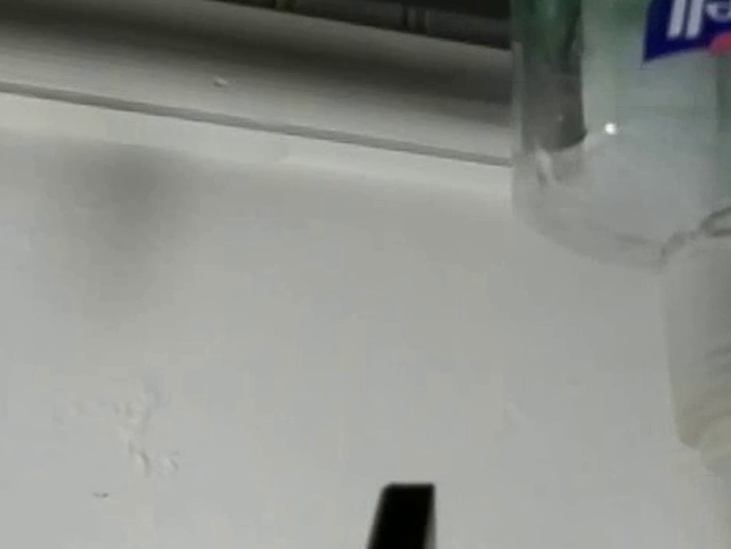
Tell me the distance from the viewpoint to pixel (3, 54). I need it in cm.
approx. 37.3 cm
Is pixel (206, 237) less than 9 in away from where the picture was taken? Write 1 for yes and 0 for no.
0
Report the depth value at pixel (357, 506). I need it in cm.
approx. 34.0 cm
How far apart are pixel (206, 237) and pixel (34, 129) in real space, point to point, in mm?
approx. 61 mm
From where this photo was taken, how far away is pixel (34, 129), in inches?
approx. 14.8 in
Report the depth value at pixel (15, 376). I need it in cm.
approx. 34.2 cm
